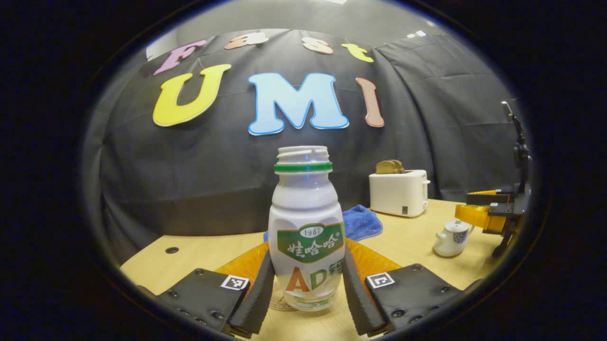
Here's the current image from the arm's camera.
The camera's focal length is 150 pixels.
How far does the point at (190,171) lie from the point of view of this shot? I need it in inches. 15.9 inches
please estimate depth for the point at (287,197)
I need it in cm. 9.4 centimeters
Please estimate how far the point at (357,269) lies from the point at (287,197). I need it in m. 0.076 meters
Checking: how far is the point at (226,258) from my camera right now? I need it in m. 0.306 meters
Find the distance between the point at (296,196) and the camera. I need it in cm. 9.2 centimeters
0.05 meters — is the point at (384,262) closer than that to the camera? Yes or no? no
